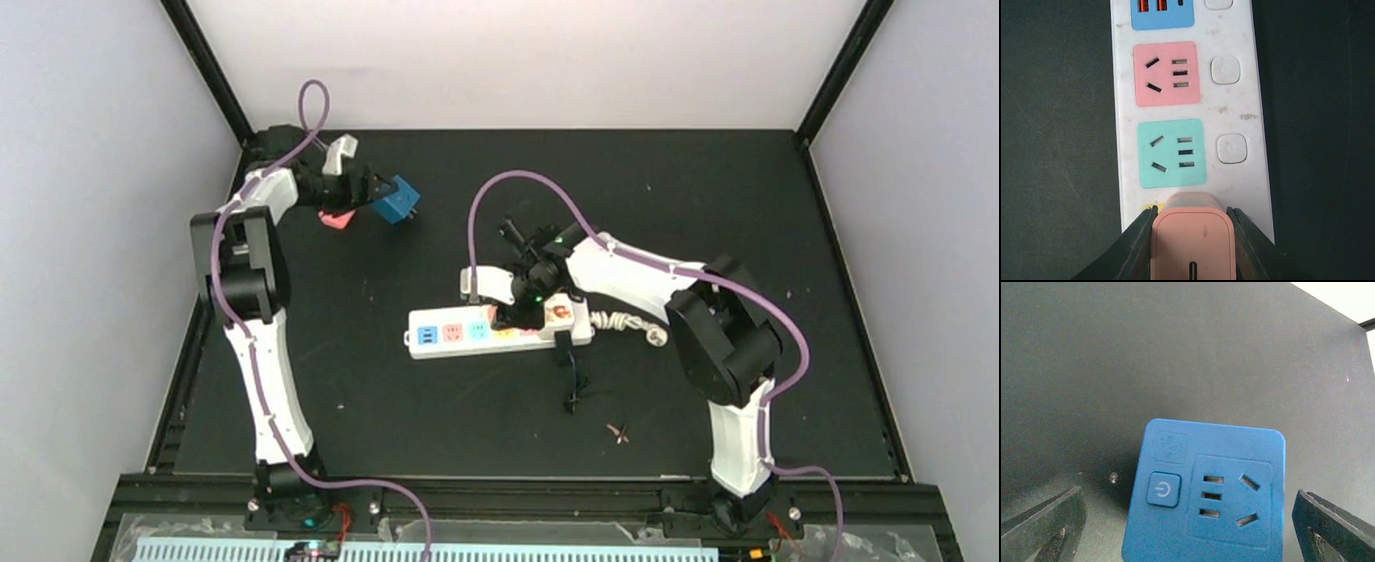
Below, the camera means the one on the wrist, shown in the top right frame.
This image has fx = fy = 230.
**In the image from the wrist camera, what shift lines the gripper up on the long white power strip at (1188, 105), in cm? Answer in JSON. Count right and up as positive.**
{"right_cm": -0.2, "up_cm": 3.6}

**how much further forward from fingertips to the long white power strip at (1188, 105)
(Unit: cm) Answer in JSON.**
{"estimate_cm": 4.5}

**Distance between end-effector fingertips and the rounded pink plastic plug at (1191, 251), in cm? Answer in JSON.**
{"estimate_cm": 2.2}

